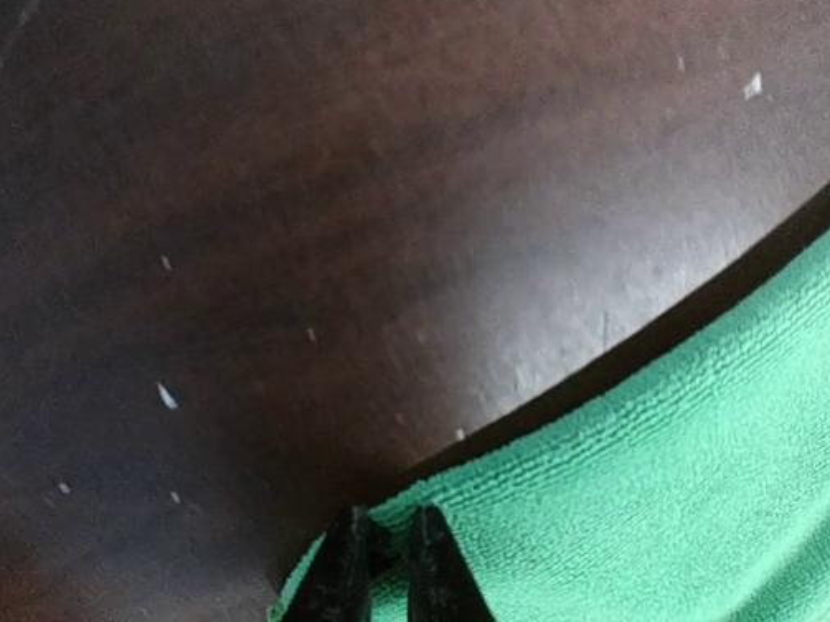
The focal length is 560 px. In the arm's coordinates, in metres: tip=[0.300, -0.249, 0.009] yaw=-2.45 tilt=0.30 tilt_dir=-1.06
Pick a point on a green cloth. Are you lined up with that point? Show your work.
Green cloth: pixel (721, 489)
Where the gripper would land: (387, 530)
Offset right in the image ≈ 0.072 m
Offset up in the image ≈ 0.000 m
Image right, in the arm's axes = (cos(yaw), sin(yaw)) = (cos(-2.45), sin(-2.45)) = (-0.770, -0.638)
Image up, in the arm's axes = (-sin(yaw), cos(yaw)) = (0.638, -0.770)
Move = offset right * image right + offset up * image up = 0.072 * (-0.770, -0.638) + 0.000 * (0.638, -0.770) = (-0.055, -0.046) m
Goal = tip + move = (0.300, -0.249) + (-0.055, -0.046) = (0.245, -0.295) m
Distance to move = sqrt((-0.055)^2 + (-0.046)^2) = 0.072 m
Lined up (within 0.02 m)? 0.072 >= 0.02, so no
